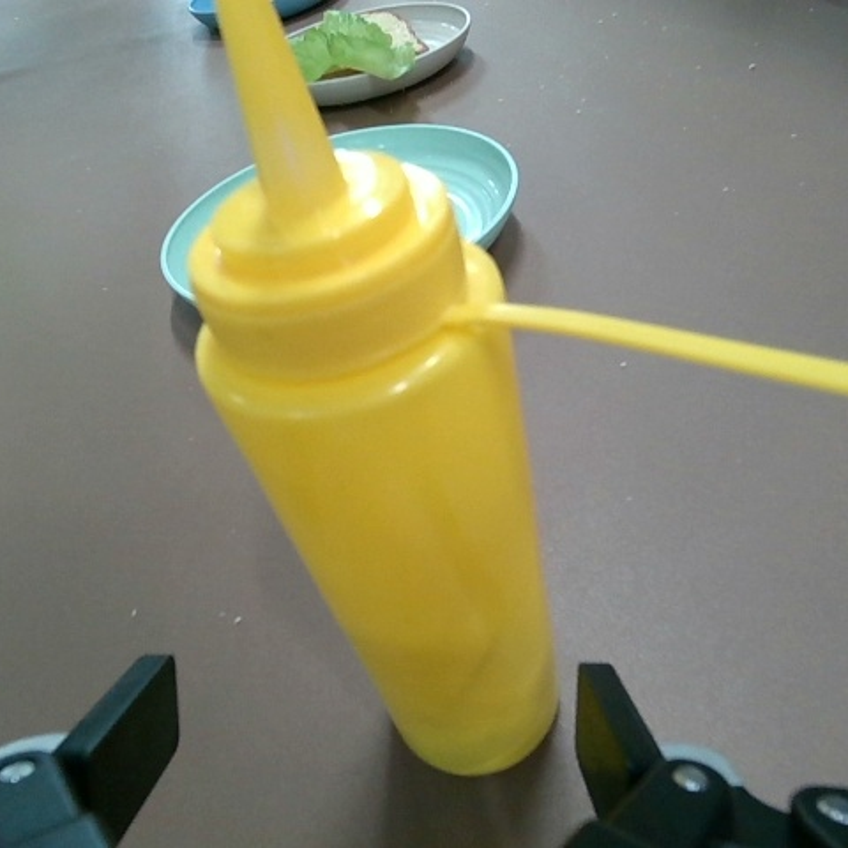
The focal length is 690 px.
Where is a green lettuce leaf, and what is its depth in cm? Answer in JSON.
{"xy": [347, 43], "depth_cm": 53.2}
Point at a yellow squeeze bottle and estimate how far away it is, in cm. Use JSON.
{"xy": [371, 414], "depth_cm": 8.7}
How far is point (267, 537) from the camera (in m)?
0.25
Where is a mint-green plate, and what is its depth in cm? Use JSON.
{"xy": [477, 168], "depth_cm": 39.4}
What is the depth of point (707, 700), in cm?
18.0
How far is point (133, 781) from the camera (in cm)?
12.7
